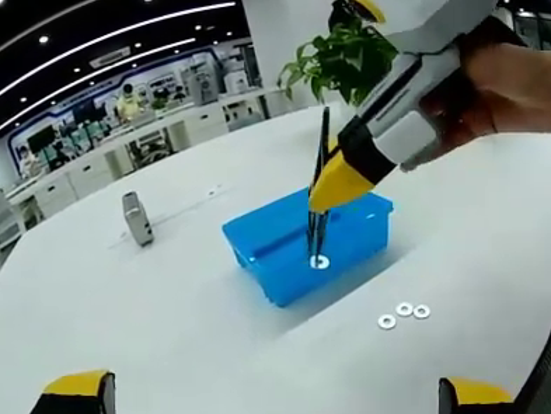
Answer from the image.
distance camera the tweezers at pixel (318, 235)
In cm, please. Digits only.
22.1

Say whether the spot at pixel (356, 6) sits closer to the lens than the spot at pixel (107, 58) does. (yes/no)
yes

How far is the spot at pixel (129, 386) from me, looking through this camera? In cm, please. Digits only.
22.1

